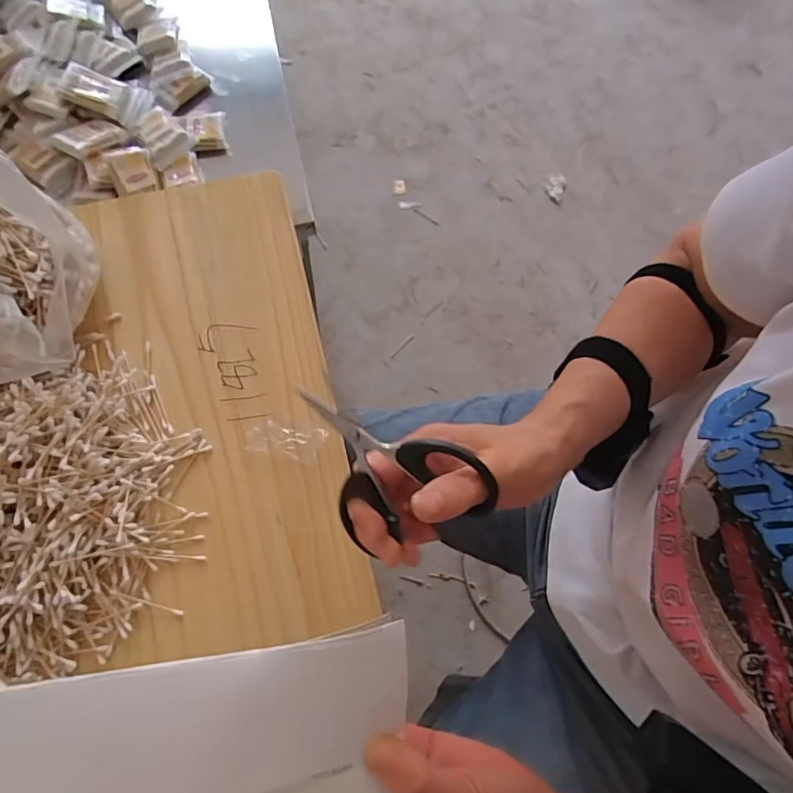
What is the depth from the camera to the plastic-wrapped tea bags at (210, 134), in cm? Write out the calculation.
Opposite edges: (206, 112), (206, 155)
Real span parallel to the image plane ~ 6.0 cm
Span in pixels = 155 - 112 = 43 px
Focal length ~ 520 px
Depth = focal length * real span / span in pixels = 520 * 6.0 / 43 = 72.6 cm
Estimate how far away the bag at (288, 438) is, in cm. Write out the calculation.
Opposite edges: (247, 432), (324, 445)
Real span parallel to the image plane ~ 8.4 cm
Span in pixels = sqrt((324 - 247)**2 + (445 - 432)**2) = 78 px
Depth = focal length * real span / span in pixels = 520 * 8.4 / 78 = 56.0 cm
